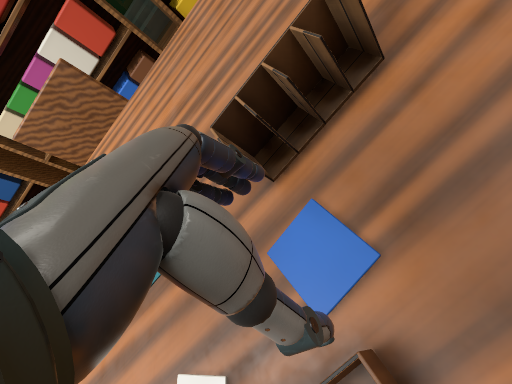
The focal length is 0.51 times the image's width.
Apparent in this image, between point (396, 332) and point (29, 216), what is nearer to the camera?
point (29, 216)

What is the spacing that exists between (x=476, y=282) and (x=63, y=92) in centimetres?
138.1

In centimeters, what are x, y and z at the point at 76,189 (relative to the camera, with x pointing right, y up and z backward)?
(-4.5, 0.1, -6.8)

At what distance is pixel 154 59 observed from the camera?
7.557 feet

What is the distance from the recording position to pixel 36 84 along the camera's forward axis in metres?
1.81

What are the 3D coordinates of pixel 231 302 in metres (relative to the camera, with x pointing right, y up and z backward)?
(-0.008, -0.038, -0.092)

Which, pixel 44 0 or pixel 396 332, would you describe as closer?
pixel 396 332

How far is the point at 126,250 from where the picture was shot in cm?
6.3

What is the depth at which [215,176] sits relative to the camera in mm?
188

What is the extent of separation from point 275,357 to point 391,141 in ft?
0.67

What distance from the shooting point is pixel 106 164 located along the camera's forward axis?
80 millimetres

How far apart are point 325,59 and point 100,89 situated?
3.916ft

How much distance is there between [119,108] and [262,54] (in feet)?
3.43

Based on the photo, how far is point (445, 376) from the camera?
0.16 metres

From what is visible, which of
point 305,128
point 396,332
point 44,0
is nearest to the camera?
point 396,332

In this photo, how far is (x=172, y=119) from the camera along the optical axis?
1.705ft

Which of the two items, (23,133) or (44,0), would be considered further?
(44,0)

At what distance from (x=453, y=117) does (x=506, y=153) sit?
0.145 ft

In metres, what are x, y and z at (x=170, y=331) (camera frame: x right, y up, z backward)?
(-0.100, -0.163, -0.313)

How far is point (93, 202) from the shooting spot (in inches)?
2.55

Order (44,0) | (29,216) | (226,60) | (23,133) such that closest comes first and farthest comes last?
(29,216), (226,60), (23,133), (44,0)

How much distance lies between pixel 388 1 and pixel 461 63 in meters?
0.12

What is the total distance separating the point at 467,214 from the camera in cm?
17.6
